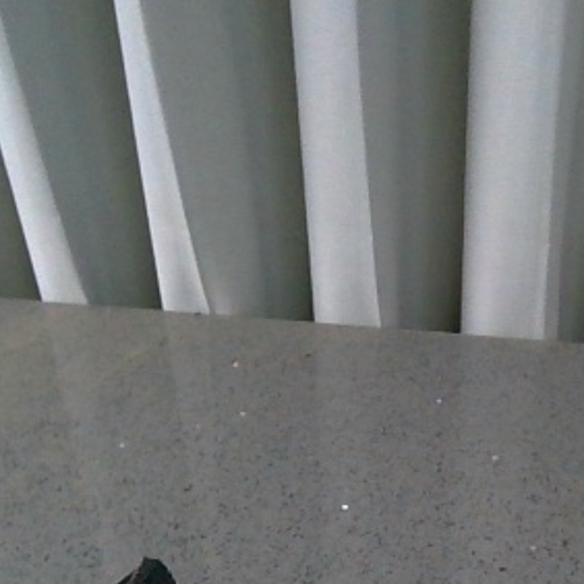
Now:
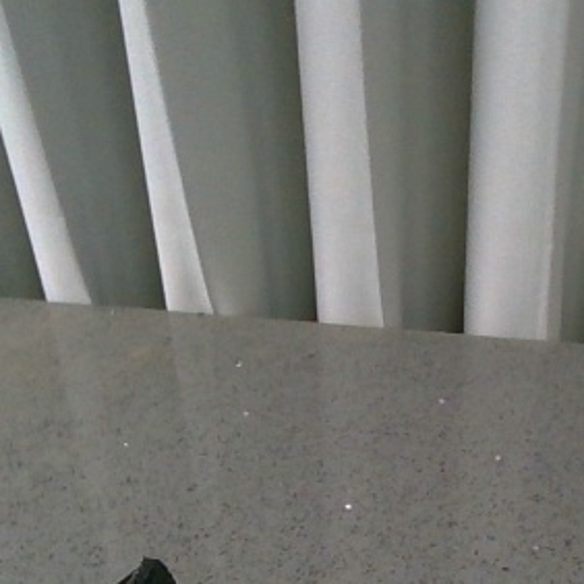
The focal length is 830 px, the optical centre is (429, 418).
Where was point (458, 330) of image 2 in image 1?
[455, 329]
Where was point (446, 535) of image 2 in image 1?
[443, 535]
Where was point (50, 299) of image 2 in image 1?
[46, 299]
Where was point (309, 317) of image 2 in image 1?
[306, 317]
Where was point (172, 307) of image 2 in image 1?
[169, 307]
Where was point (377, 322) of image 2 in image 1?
[374, 321]
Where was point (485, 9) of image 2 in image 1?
[481, 8]
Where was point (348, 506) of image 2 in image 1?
[345, 506]
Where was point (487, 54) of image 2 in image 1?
[484, 54]
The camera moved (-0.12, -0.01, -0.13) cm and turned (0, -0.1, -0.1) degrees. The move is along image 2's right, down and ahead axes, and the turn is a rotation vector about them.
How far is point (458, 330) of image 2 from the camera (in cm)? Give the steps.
Match in image 1: (455, 329)
Lens distortion: small
Without the rotation = (455, 329) rotated by (0, 0.1, 0.1) degrees = (457, 329)
Disparity in x = 457 - 458 = -1 px, too small to triangulate
Depth ≈ 73.8 cm
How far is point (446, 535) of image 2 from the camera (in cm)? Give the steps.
Match in image 1: (443, 535)
Lens distortion: small
Without the rotation = (443, 535) rotated by (0, 0.1, 0.1) degrees = (444, 535)
Disparity in x = 444 - 446 = -2 px, too small to triangulate
Depth ≈ 47.6 cm
